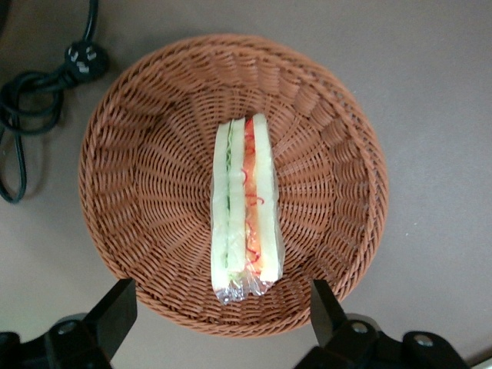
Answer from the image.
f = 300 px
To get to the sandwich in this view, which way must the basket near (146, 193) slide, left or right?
right
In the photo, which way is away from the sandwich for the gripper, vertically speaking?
down
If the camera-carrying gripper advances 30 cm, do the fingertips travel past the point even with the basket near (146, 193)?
Yep.
